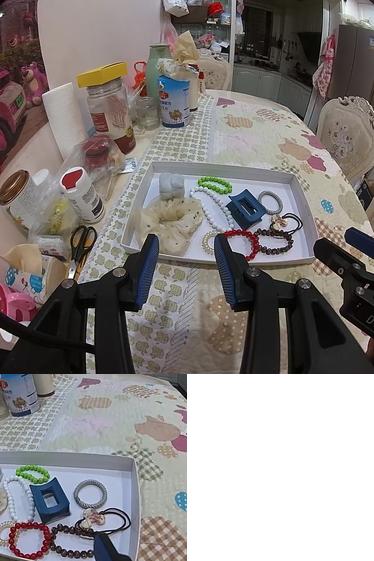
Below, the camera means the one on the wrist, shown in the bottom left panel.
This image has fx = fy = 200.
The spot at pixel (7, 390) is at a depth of 51.6 centimeters.
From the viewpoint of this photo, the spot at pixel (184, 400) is 64.5 centimeters away.
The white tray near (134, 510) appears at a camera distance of 29.5 centimeters.
